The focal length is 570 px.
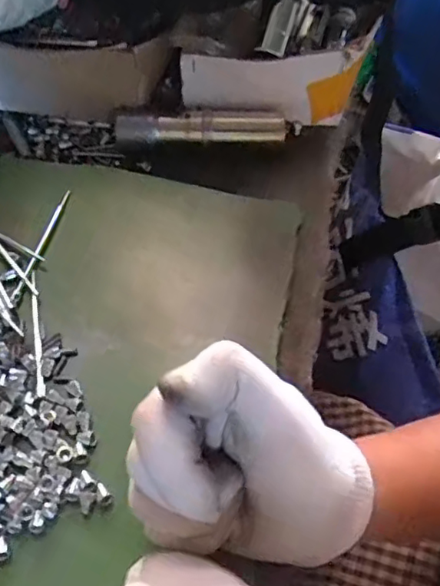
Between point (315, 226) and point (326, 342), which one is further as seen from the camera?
point (326, 342)

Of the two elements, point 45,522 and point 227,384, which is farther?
point 45,522

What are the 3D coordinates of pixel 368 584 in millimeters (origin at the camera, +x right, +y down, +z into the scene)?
(92, 181, 366)

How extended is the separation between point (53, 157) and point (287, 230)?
182 millimetres

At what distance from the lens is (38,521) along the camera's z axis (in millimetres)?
279

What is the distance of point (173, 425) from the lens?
0.708 ft

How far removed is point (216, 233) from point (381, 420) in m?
0.19

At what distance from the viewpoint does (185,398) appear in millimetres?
210

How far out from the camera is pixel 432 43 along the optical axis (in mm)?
921

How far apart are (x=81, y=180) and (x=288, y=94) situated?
161 mm

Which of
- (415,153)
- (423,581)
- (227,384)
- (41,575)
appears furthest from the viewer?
(415,153)

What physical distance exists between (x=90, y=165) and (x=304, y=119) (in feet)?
0.54

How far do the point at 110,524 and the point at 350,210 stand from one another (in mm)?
419

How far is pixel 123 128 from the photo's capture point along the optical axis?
406 mm

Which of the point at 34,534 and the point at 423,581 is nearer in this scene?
the point at 34,534

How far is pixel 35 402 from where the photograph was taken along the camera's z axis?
1.018 feet

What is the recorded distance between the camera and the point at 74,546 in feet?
0.92

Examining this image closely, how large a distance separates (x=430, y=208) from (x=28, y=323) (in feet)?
1.28

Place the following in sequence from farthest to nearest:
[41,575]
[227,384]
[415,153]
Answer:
[415,153], [41,575], [227,384]

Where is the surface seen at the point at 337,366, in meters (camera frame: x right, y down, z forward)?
(0.130, 0.082, 0.646)

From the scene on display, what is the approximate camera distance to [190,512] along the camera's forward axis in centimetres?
21.5

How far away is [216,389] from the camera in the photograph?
0.698 ft

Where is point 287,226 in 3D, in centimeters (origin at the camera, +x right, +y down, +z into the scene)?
(4.5, -4.4, 38.1)
